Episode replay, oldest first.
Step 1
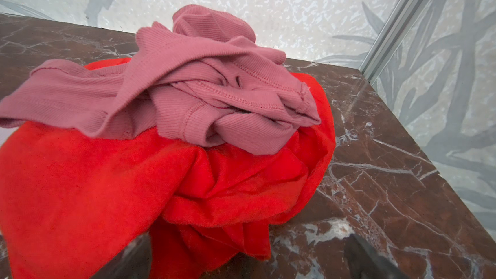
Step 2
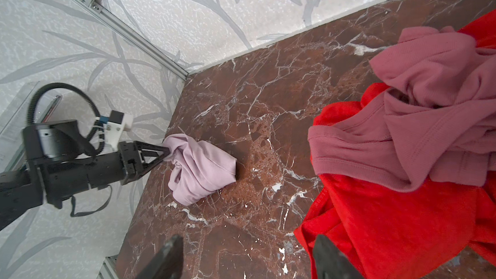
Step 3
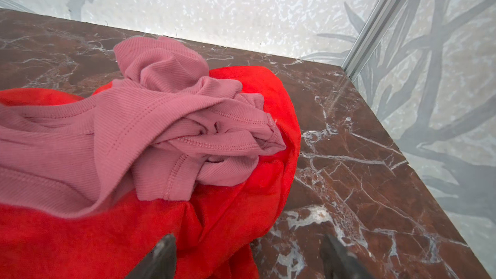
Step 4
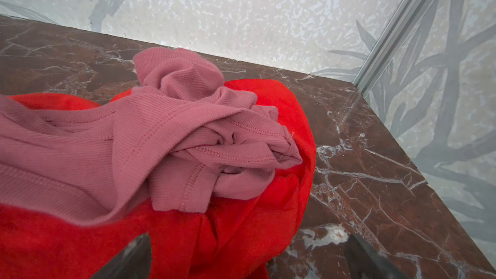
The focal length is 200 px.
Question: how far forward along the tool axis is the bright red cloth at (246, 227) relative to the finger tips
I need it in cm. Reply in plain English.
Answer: Looking down the gripper's axis, the fingertips are behind the bright red cloth at (246, 227) by 4.5 cm.

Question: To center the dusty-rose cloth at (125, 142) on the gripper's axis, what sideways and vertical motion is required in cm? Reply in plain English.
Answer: Lining the jaws up with the dusty-rose cloth at (125, 142) requires a translation of 7.4 cm to the left and 2.6 cm up.

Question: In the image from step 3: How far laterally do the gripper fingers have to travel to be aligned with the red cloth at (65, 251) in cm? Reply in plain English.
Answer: The left-right offset of the red cloth at (65, 251) with respect to the end effector is 9.4 cm to the left.

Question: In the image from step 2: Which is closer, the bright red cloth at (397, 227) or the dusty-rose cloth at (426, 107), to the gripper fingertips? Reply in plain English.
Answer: In the comparison of the bright red cloth at (397, 227) and the dusty-rose cloth at (426, 107), the gripper's nearest is the bright red cloth.

